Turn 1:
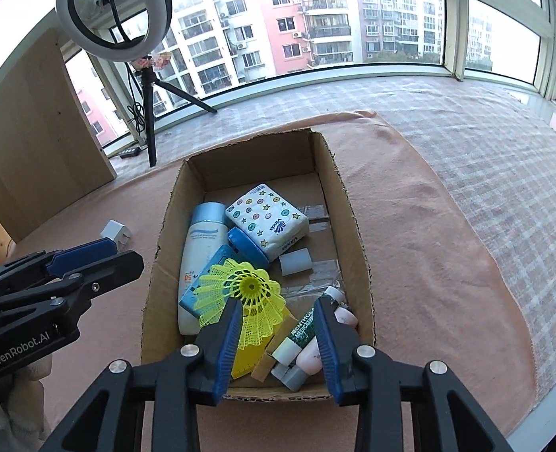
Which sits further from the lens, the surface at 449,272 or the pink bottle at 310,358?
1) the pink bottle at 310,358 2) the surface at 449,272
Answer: 2)
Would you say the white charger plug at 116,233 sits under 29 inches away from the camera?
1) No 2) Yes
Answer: 2)
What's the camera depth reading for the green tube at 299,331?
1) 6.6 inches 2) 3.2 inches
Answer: 1)
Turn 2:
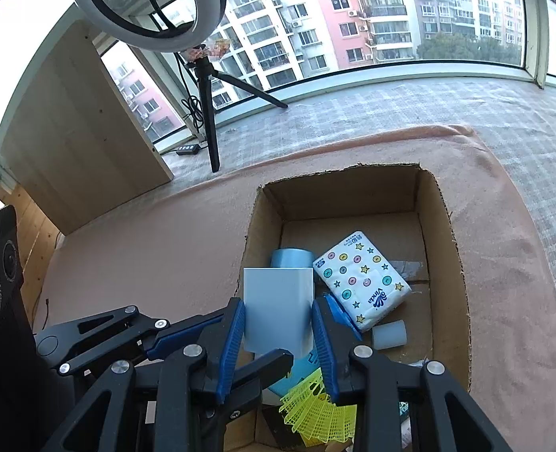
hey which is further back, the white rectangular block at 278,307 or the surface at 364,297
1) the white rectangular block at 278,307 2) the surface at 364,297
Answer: 2)
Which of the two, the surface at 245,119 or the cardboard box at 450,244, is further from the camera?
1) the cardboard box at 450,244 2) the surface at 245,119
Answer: 2)
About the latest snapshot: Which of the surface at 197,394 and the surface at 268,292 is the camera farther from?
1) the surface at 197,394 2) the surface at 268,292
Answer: 2)
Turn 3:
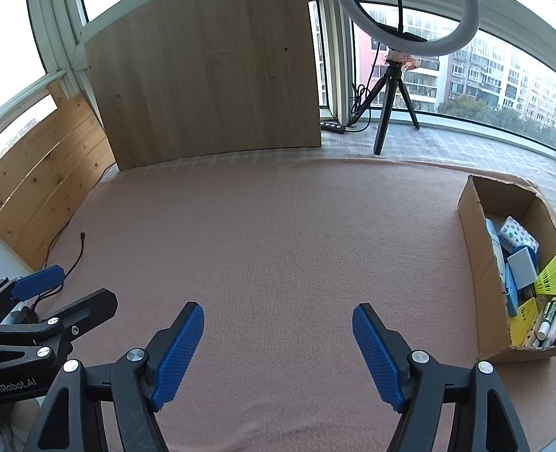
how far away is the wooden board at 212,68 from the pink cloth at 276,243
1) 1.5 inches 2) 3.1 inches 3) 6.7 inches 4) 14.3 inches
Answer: 4)
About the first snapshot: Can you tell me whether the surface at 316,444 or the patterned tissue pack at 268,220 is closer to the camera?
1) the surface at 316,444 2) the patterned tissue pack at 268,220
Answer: 1)
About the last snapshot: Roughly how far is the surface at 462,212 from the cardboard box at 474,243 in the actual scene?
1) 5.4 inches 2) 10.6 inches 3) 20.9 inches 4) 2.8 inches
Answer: 4)
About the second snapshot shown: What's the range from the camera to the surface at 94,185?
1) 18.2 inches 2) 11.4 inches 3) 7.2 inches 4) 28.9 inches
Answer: 1)
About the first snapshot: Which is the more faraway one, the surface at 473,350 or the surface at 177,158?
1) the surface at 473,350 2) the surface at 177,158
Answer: 2)
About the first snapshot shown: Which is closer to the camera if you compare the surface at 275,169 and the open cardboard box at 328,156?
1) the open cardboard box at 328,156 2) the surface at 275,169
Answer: 1)
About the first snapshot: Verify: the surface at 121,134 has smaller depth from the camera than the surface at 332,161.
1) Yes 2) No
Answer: 2)
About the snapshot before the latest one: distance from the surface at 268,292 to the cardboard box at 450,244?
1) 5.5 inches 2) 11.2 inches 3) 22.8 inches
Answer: 1)
